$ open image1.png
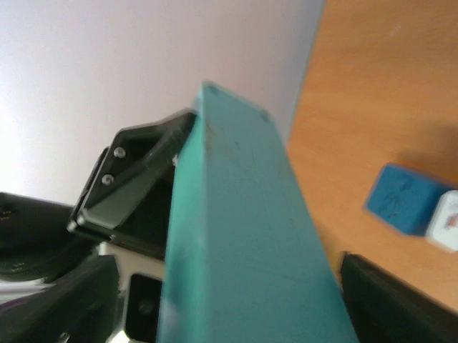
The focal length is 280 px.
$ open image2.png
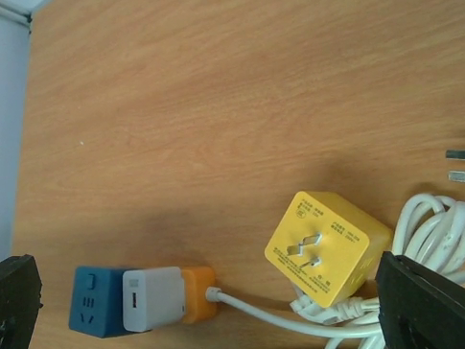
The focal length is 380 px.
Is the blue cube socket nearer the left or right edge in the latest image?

left

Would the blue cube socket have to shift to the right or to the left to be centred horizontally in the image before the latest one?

left

